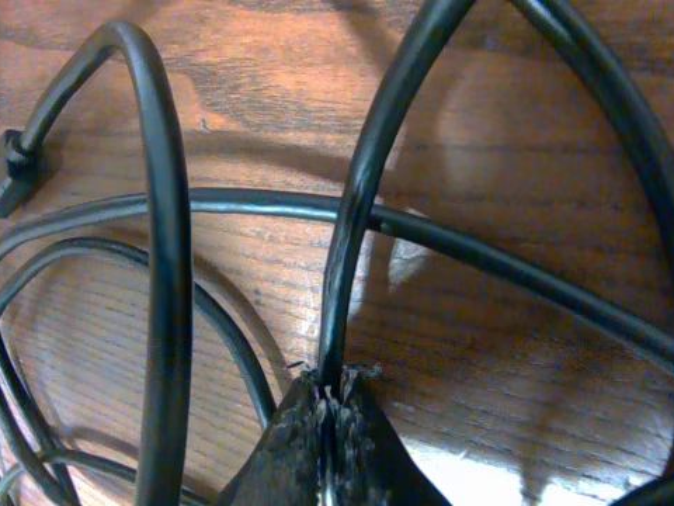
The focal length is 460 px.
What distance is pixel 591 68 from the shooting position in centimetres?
6.3

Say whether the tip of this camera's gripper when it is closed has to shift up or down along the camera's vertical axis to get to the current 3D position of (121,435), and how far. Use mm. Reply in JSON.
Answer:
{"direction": "down", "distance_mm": 24}

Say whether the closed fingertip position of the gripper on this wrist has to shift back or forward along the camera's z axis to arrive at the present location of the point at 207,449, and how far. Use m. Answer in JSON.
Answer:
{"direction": "forward", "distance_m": 0.031}

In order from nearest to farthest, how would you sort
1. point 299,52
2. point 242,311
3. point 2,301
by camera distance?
point 299,52 < point 242,311 < point 2,301

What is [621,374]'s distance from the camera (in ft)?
0.24

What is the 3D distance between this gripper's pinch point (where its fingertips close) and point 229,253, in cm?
4.2

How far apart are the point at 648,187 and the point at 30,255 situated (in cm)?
16.4

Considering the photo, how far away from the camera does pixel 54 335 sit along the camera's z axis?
0.490ft

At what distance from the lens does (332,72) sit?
8.3cm

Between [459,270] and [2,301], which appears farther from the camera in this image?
[2,301]

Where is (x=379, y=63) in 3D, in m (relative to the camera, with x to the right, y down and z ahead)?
(0.007, -0.032, 0.078)

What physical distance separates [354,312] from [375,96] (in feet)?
0.14

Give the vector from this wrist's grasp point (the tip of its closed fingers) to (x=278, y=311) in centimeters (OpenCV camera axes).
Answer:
(-1.0, -2.1, 0.7)

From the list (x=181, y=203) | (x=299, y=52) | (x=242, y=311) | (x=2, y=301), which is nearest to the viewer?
(x=181, y=203)

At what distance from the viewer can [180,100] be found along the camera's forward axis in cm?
10.0

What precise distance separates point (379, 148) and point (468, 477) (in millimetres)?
65

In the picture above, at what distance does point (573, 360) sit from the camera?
0.247 feet

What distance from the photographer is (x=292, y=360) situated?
0.10m

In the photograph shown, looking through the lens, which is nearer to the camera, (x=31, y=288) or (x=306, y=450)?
(x=306, y=450)

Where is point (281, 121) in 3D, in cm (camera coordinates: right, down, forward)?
(-1.1, -2.6, 9.0)

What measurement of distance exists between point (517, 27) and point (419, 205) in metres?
0.03

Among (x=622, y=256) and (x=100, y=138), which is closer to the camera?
(x=622, y=256)

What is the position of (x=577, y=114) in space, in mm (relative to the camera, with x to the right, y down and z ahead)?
(35, -20, 67)

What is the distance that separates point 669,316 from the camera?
2.66 inches

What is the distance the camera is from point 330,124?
85 mm

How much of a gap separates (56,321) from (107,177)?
0.06 m
